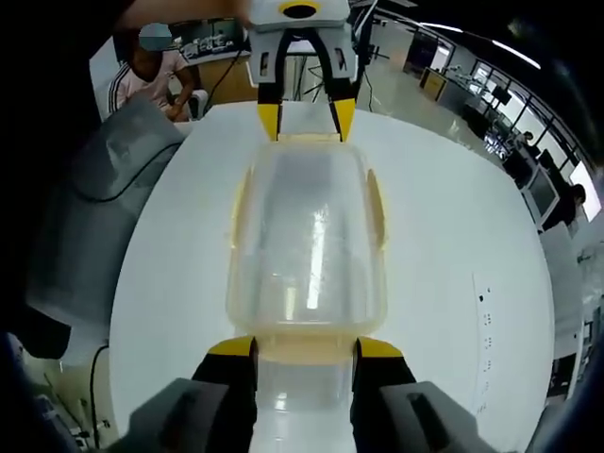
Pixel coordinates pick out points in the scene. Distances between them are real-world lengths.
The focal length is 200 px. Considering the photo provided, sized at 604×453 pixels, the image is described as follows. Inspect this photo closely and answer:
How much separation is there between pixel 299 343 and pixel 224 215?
0.214 m

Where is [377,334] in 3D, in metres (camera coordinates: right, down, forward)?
(0.086, 0.108, 0.202)

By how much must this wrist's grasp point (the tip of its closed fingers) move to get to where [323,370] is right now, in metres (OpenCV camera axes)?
(0.010, 0.083, 0.054)

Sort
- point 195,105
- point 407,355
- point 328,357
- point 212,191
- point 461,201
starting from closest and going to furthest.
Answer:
point 328,357, point 407,355, point 212,191, point 461,201, point 195,105

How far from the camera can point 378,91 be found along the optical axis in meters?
2.509

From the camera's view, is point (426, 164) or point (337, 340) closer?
point (337, 340)

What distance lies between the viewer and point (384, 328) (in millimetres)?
205

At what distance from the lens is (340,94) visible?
14.5 centimetres

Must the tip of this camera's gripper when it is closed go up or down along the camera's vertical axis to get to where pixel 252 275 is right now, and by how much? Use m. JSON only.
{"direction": "up", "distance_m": 0.025}

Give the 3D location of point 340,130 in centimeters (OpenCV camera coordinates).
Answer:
(3.6, -10.8, 16.8)

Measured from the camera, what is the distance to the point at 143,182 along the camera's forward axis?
0.290 m

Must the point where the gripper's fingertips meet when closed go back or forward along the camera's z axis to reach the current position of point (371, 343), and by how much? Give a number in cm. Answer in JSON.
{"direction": "back", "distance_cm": 3.4}

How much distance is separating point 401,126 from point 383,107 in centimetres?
253.2

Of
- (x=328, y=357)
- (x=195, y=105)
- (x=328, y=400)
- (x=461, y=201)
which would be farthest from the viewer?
(x=195, y=105)

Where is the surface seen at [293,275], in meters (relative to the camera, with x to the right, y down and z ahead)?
(-0.008, 0.029, 0.174)

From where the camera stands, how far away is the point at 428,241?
10.45 inches

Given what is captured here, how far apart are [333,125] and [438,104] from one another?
4.788 metres

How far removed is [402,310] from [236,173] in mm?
315

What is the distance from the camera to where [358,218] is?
0.203 meters

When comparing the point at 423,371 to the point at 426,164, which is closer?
the point at 423,371

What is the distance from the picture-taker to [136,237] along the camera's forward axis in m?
0.232

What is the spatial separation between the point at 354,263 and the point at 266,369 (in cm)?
14.5

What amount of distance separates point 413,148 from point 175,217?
0.507 meters

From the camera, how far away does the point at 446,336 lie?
0.199 meters

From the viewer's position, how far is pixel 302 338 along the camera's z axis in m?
0.101

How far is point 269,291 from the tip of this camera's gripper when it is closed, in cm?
5.9

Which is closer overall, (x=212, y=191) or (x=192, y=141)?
(x=212, y=191)
